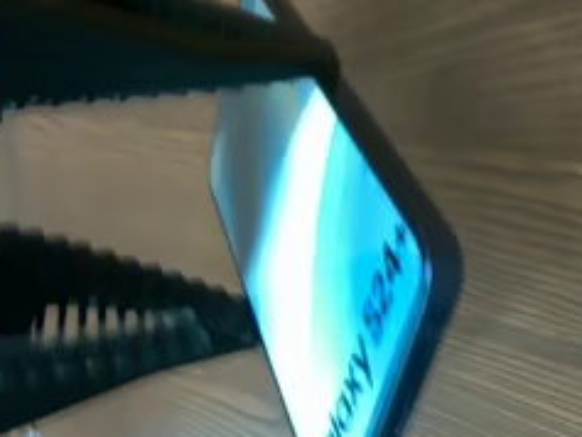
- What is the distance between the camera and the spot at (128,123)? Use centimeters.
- Approx. 63.4 centimeters.
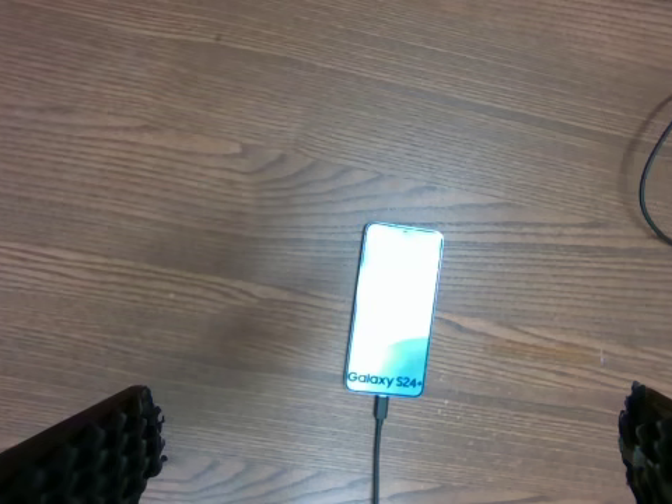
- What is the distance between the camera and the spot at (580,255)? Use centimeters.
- Approx. 44.4 centimeters.
